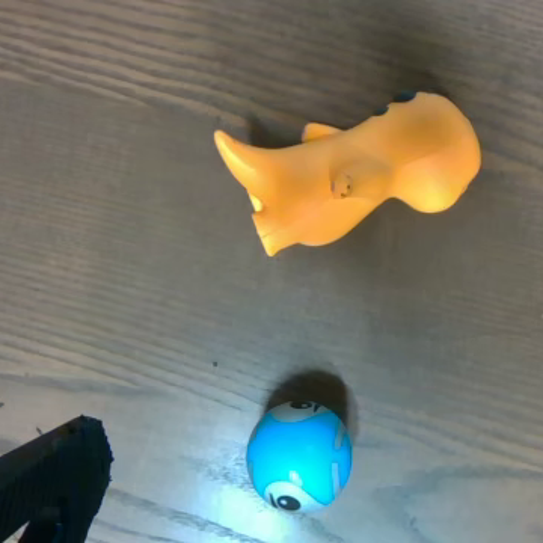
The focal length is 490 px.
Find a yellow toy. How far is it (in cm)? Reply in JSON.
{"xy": [404, 157], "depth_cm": 26.5}
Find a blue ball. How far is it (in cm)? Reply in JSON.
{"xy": [300, 445], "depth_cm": 25.3}
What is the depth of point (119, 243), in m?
0.32
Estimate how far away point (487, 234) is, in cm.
32.2
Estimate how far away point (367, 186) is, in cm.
24.8
